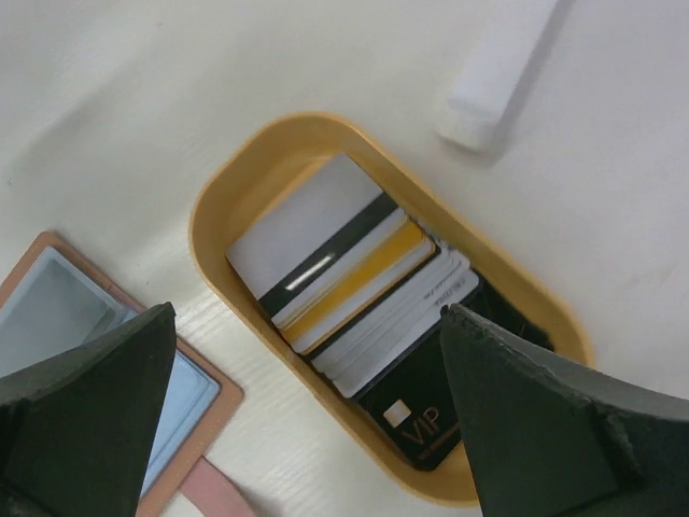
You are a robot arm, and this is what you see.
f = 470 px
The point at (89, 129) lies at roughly 11.0 in from the camera.
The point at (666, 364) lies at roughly 9.0 in from the camera.
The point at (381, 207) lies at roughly 9.3 in from the camera.
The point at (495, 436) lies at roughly 4.2 in from the camera.
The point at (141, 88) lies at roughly 11.1 in from the camera.
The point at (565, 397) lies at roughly 3.1 in from the camera.
